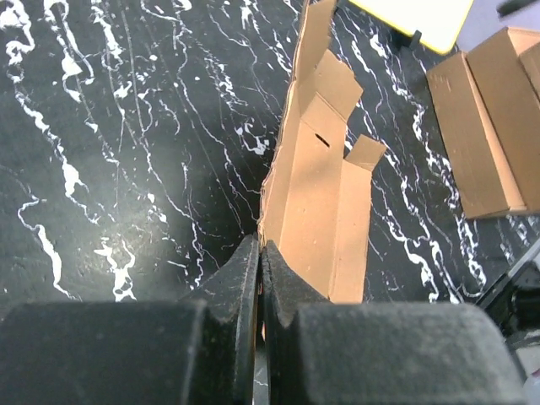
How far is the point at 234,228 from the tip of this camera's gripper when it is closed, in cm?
19.0

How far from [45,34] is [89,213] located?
0.577ft

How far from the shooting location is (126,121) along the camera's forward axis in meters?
0.316

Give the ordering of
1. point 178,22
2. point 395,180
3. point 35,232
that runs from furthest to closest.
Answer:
point 395,180 → point 178,22 → point 35,232

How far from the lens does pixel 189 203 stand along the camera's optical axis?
323mm

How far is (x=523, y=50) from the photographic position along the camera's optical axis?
1.510 ft

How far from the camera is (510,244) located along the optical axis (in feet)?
1.799

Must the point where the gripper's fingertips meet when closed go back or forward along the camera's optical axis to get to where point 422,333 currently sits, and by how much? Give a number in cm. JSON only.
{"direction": "back", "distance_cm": 11.8}

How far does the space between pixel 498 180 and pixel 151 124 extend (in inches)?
18.71

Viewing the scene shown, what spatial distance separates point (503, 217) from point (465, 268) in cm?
15.6

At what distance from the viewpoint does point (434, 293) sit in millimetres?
439

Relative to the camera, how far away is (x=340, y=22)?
1.638 feet

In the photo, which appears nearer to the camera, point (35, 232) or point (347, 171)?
point (35, 232)

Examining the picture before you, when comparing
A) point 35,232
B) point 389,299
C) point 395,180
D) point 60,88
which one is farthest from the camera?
point 395,180

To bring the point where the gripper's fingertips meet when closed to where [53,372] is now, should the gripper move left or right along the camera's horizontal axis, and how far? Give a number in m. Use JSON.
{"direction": "left", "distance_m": 0.017}

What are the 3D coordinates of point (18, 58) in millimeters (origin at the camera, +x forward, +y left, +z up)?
(288, 216, 129)

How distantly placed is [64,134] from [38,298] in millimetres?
139

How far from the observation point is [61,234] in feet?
0.880

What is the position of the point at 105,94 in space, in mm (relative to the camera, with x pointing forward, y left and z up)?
(313, 152, 106)

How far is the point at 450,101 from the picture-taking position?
0.527 metres

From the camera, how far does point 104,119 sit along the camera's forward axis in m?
0.307

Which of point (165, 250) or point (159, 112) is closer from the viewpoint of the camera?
point (165, 250)

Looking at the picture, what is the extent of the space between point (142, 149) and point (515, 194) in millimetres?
511

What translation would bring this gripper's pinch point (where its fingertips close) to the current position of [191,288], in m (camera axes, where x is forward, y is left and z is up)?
(0.154, 0.065, -0.058)

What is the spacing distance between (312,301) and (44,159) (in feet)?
0.940

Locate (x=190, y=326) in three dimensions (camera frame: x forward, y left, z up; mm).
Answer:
(34, 8, -13)

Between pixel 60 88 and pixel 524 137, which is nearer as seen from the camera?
pixel 60 88
